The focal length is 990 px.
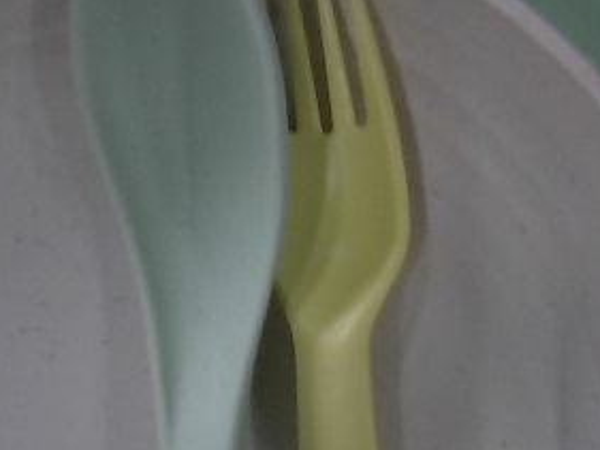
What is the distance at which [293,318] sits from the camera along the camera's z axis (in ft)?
0.546

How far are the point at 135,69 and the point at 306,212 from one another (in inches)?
1.47

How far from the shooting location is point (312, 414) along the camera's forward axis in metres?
0.164

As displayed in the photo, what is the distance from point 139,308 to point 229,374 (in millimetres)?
21

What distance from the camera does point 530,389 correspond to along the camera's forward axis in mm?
168

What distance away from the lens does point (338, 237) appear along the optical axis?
0.539ft

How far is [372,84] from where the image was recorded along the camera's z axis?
0.538 feet

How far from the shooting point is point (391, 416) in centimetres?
17.1

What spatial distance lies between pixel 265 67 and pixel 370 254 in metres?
0.035

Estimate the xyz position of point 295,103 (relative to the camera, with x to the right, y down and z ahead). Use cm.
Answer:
(-0.1, -2.0, 16.6)

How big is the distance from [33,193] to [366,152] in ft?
0.194

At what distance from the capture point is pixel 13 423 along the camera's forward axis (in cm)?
17.7

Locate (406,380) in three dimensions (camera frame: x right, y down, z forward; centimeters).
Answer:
(1.9, 2.7, 17.1)

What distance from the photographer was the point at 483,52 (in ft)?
0.515

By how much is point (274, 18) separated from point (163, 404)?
6.8 cm

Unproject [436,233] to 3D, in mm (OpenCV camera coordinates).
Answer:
(23, 2, 170)

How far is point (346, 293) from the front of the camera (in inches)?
6.44

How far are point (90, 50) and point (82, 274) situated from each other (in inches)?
1.51
